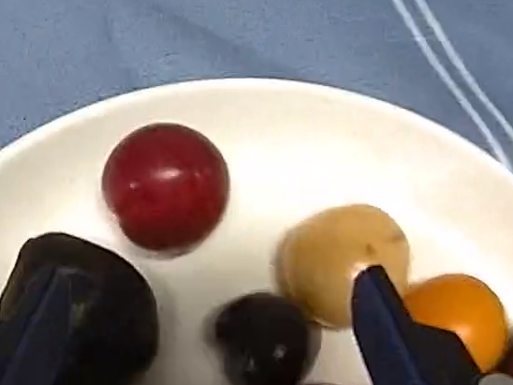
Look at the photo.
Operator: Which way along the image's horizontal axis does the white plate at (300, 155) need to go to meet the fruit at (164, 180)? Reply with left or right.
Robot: left
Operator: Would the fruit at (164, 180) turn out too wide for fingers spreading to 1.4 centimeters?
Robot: yes
